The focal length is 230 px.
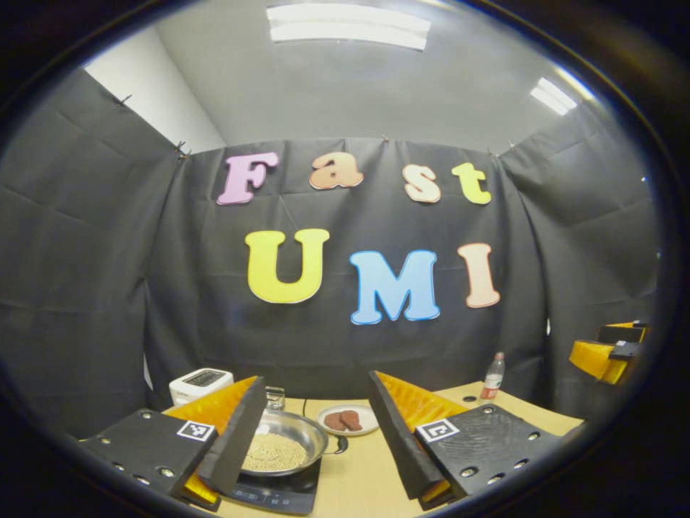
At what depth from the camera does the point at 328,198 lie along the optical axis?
1.000 meters

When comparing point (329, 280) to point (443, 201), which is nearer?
point (329, 280)

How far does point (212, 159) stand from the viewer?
1037 millimetres

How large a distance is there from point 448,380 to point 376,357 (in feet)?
1.257

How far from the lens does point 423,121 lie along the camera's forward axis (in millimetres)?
1918

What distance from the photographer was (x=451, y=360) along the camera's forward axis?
840 millimetres

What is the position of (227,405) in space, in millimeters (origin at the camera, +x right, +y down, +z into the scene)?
(-58, 87, 85)

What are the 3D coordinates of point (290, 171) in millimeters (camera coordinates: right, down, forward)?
(-256, -490, 1032)

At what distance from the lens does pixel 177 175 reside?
98.0 centimetres

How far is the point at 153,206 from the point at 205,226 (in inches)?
14.10

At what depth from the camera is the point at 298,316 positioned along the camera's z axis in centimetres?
85.4

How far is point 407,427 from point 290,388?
0.905m

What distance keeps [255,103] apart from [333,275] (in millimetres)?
2184

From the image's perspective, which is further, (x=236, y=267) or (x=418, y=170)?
(x=418, y=170)

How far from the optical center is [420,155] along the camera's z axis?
3.668 ft

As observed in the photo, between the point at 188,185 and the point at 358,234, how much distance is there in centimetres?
94.9

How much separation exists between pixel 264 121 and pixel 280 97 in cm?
39.0

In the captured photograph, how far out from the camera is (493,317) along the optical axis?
2.954 feet

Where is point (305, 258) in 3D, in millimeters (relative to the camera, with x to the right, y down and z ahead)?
(-160, -2, 916)

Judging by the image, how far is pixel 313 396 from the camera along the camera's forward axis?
0.775 metres

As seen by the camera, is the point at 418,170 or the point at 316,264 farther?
the point at 418,170
